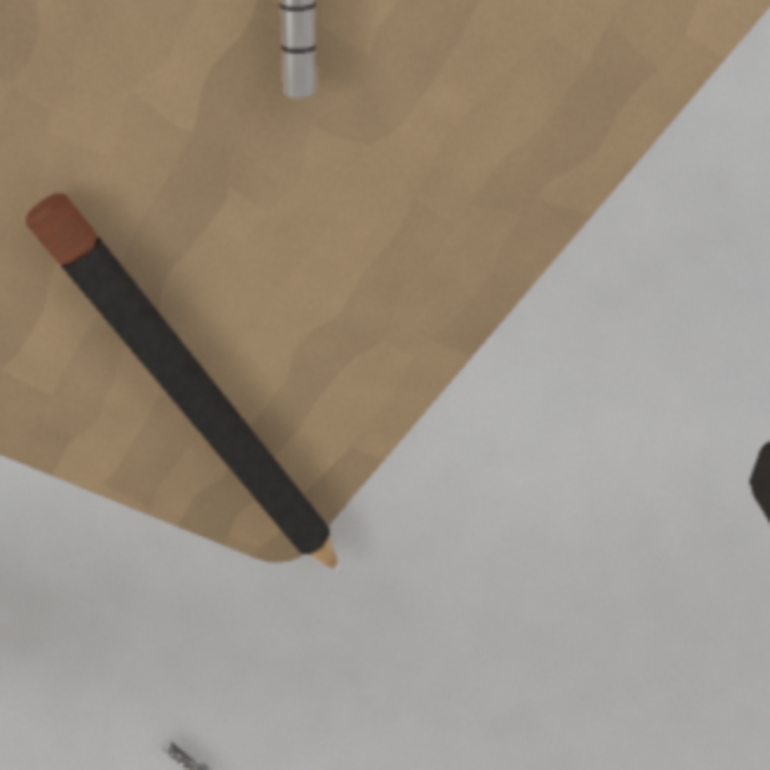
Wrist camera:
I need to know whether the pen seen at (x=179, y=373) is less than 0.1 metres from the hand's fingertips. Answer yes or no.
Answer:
Yes.
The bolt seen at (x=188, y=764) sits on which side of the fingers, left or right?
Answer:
Left.
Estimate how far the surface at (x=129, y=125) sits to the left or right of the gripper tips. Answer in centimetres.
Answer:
4.3 centimetres left.
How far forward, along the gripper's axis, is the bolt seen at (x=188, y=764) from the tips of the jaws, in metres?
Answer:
Around 0.076 metres.
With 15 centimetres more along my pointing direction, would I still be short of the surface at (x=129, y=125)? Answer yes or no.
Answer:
No.
